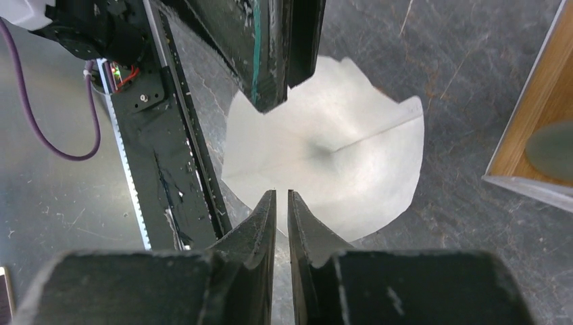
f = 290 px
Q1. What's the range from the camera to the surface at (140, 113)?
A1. 45.5 centimetres.

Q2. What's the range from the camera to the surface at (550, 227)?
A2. 30.2 centimetres.

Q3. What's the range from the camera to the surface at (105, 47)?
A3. 37.6 centimetres.

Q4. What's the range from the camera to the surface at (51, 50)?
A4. 51.8 centimetres.

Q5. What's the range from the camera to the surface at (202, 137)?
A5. 42.9 centimetres.

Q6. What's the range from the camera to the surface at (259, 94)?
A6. 10.8 centimetres.

